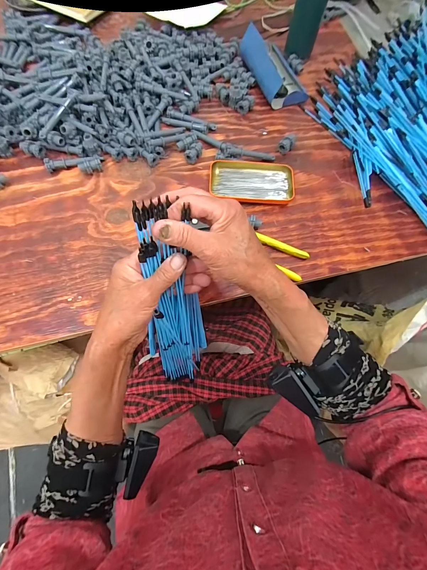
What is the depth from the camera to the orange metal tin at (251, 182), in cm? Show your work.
Edge pixels: (209, 179), (294, 185)
True size across the view ≈ 14.9 cm
Size in pixels = √((294 - 209)² + (185 - 179)²) = 85 px
Focal length ≈ 280 px
Distance = focal length × true size / size in pixels = 280 × 14.9 / 85 = 49.1 cm
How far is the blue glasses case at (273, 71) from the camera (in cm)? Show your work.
Edge pixels: (249, 24), (299, 104)
True size across the view ≈ 18.9 cm
Size in pixels = √((299 - 249)² + (104 - 24)²) = 94 px
Distance = focal length × true size / size in pixels = 280 × 18.9 / 94 = 56.3 cm
